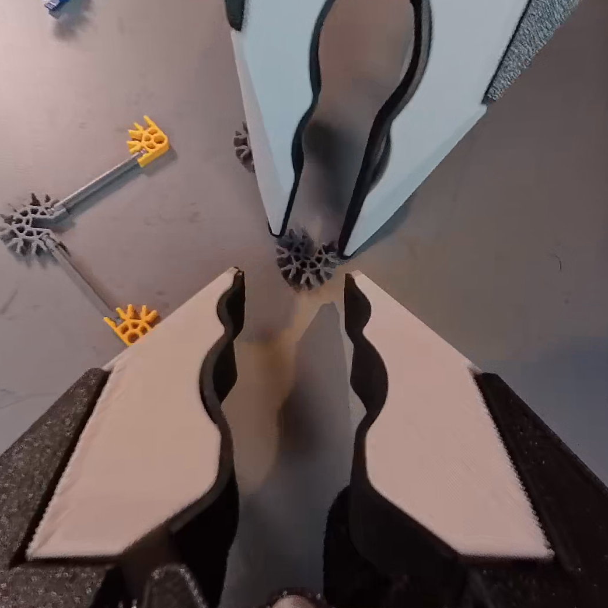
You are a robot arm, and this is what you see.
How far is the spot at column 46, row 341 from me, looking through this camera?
6.0 in.
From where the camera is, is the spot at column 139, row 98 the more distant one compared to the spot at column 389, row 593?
Yes.
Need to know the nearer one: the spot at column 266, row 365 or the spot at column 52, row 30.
The spot at column 266, row 365.
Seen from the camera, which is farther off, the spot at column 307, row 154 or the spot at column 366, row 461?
The spot at column 307, row 154.
